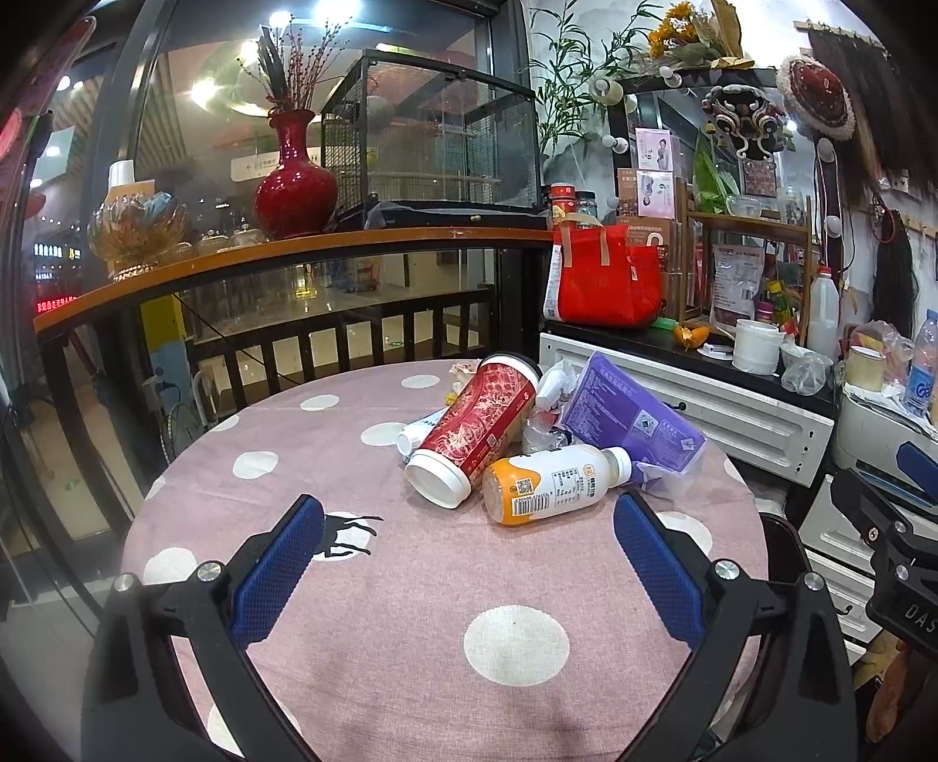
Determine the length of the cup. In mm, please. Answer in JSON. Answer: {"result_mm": 177}
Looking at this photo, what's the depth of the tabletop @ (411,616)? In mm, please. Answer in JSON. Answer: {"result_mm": 220}
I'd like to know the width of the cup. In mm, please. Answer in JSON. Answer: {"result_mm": 68}
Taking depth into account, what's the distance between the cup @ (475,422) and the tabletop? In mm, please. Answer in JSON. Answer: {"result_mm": 182}
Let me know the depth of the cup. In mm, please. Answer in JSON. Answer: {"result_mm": 337}
